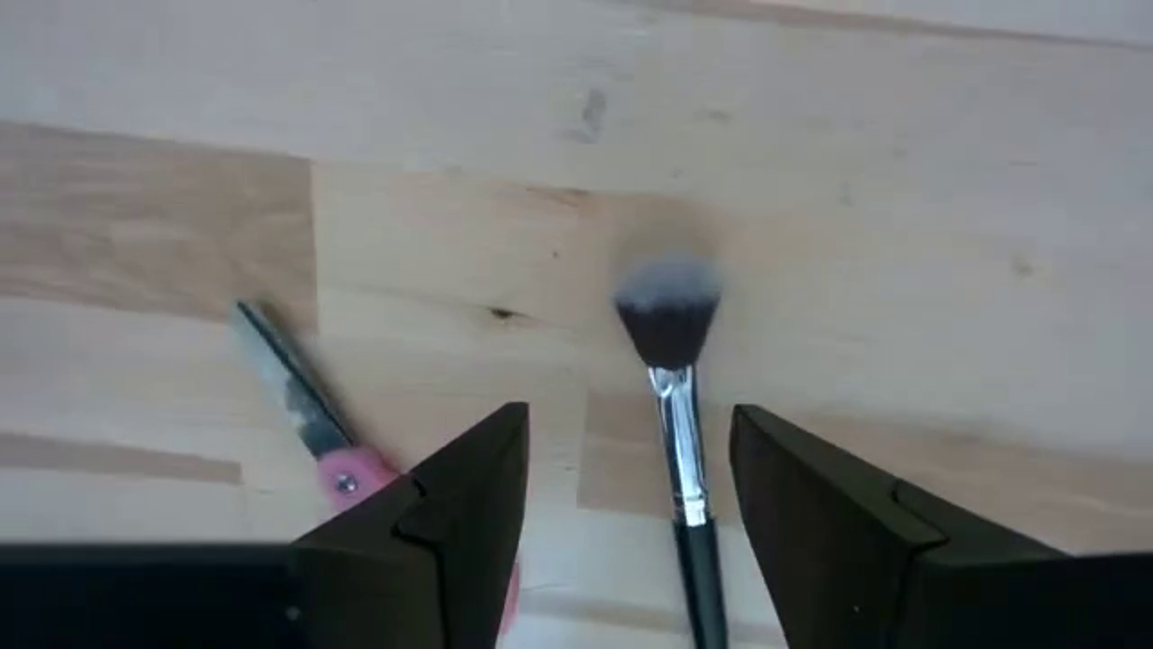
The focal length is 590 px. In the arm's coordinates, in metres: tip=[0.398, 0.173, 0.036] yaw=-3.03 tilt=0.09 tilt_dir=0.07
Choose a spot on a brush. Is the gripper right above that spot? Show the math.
Brush: pixel (683, 433)
Spot straight below the gripper: (635, 345)
Gap right in the image ≈ 0.014 m
Gap up in the image ≈ -0.026 m
Image right, in the arm's axes = (cos(yaw), sin(yaw)) = (cos(-3.03), sin(-3.03)) = (-0.994, -0.111)
Image up, in the arm's axes = (-sin(yaw), cos(yaw)) = (0.111, -0.994)
Move = gap right × image right + gap up × image up = 0.014 × (-0.994, -0.111) + (-0.026) × (0.111, -0.994) = (-0.017, 0.024) m
New position = tip + move = (0.398, 0.173) + (-0.017, 0.024) = (0.381, 0.197) m
Length of the move = √((-0.017)² + 0.024²) = 0.029 m
Lined up (within 0.02 m)? 0.029 ≥ 0.02, so no
